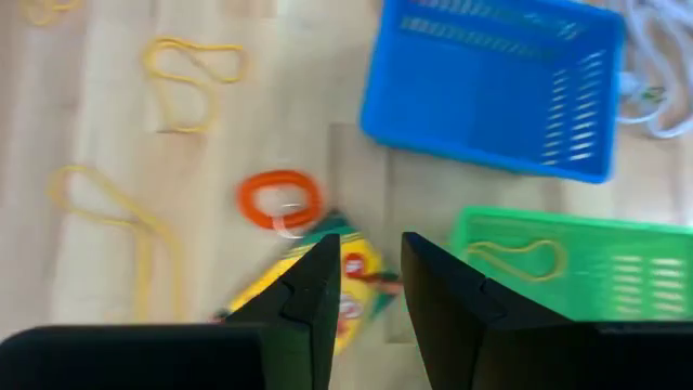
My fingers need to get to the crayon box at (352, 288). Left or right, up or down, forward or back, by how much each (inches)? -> left 0.2, down 3.4, forward 4.1
